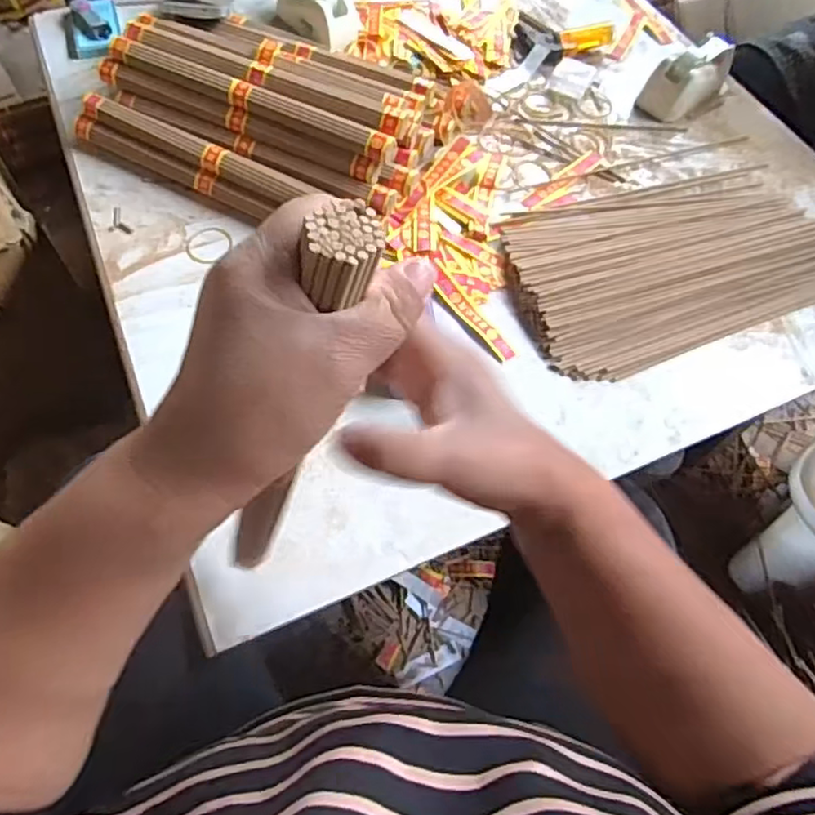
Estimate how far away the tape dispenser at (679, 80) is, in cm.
76.6
